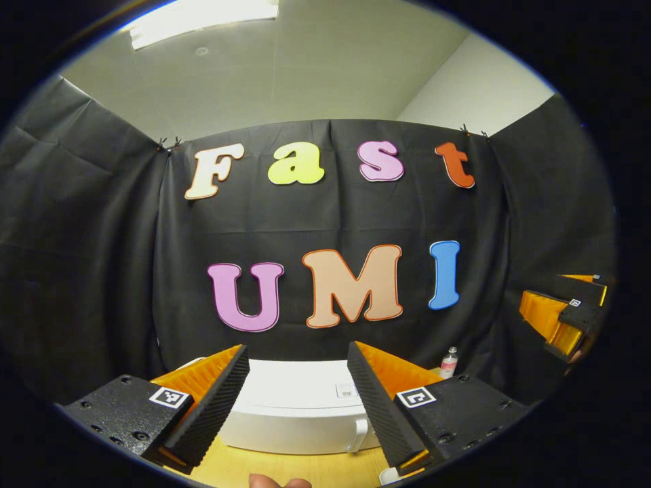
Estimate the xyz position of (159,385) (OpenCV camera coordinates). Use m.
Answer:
(-0.077, 0.079, 0.059)

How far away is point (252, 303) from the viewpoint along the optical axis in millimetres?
692

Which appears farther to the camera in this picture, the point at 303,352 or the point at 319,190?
the point at 319,190

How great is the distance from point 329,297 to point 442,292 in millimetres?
434

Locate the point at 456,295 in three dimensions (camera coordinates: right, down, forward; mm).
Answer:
(523, 224, 724)

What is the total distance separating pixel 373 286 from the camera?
0.700 m

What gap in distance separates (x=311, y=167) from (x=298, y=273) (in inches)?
19.06

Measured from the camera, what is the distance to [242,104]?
1648 millimetres

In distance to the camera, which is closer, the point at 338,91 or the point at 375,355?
the point at 375,355

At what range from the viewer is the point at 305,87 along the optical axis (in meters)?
1.551

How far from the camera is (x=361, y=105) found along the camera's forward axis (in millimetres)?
1822

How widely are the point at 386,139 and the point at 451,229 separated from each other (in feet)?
1.701

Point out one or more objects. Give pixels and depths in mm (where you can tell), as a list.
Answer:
- wooden desk (295, 468)
- microwave oven (295, 416)
- small bottle (448, 362): 551 mm

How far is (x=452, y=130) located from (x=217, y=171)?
1225 mm

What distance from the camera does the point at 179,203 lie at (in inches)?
30.81

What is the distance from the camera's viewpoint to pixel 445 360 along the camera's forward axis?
0.574m

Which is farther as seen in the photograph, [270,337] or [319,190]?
[319,190]

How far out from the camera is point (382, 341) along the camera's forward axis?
26.77 inches
